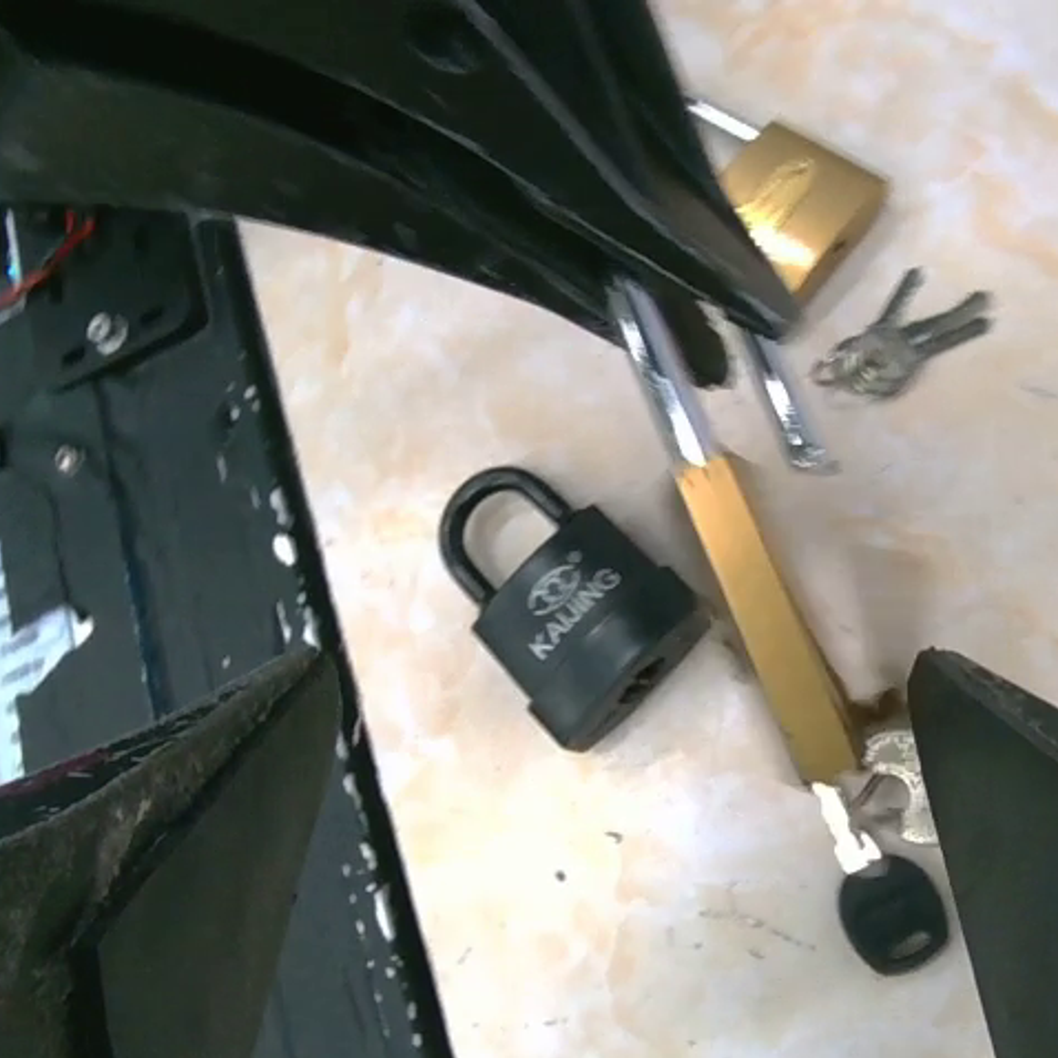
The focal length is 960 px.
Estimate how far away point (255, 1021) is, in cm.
11.7
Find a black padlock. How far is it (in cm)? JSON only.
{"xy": [589, 625], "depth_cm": 26.4}
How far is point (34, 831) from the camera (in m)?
0.078
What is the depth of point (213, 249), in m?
0.367
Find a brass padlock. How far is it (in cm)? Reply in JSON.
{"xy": [804, 193], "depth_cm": 29.2}
